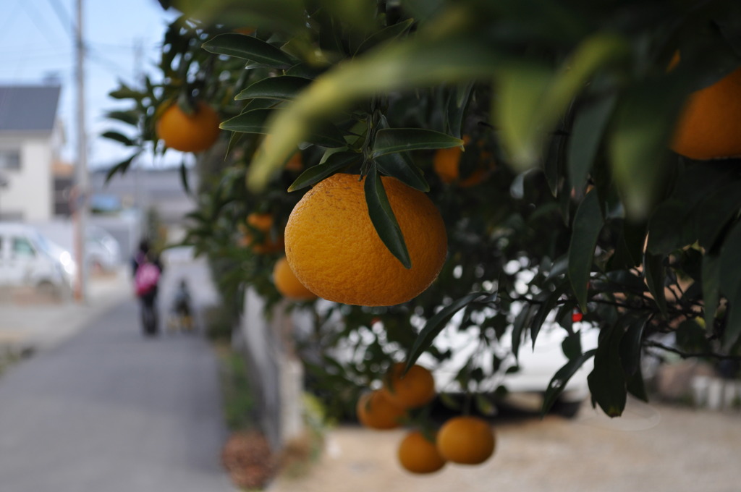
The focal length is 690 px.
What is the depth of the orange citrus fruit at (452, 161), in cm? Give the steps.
Edges: (432, 162), (490, 171)
Physical size ≈ 10.6 cm
Apparent size = sqrt((490 - 432)^2 + (171 - 162)^2) = 59 px
Depth = focal length * physical size / apparent size = 690 * 10.6 / 59 = 124.0 cm
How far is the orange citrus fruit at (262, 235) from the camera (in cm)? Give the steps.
Edges: (241, 238), (283, 239)
Physical size ≈ 8.8 cm
Apparent size = sqrt((283 - 241)^2 + (239 - 238)^2) = 42 px
Depth = focal length * physical size / apparent size = 690 * 8.8 / 42 = 144.6 cm
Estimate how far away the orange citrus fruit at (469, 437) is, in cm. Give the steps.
Edges: (436, 440), (495, 440)
Physical size ≈ 10.9 cm
Apparent size = 495 - 436 = 59 px
Depth = focal length * physical size / apparent size = 690 * 10.9 / 59 = 127.5 cm
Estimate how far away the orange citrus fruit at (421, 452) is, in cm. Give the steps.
Edges: (397, 460), (444, 460)
Physical size ≈ 9.6 cm
Apparent size = 444 - 397 = 47 px
Depth = focal length * physical size / apparent size = 690 * 9.6 / 47 = 140.9 cm
